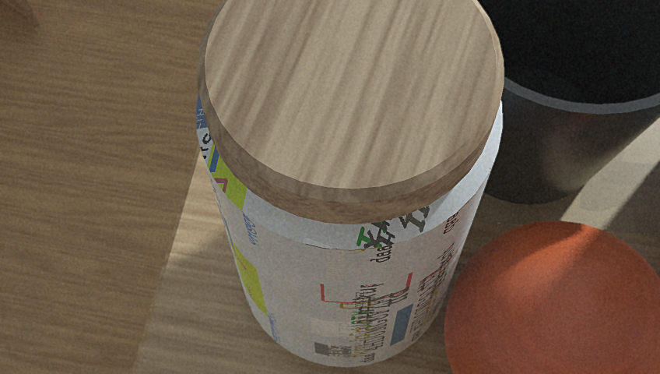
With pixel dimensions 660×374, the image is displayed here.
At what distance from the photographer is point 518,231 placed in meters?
0.245

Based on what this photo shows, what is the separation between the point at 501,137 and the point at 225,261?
0.106 m

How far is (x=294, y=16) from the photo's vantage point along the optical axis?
0.598 feet

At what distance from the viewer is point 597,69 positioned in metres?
0.307

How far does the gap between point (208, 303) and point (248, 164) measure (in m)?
0.132

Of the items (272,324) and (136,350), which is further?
(136,350)

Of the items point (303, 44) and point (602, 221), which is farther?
point (602, 221)

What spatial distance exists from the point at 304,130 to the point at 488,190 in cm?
14.7

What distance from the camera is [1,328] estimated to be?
3.746 ft

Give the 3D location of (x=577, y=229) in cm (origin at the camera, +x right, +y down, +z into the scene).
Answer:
(7.1, 1.2, 23.9)

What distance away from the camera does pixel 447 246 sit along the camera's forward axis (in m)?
0.203

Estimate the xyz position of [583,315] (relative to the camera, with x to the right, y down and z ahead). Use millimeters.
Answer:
(66, 33, 219)

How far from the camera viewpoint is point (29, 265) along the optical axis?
118.1cm

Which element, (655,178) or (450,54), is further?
(655,178)

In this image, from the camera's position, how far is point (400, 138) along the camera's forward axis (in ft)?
0.555

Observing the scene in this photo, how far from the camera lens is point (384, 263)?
0.625 feet
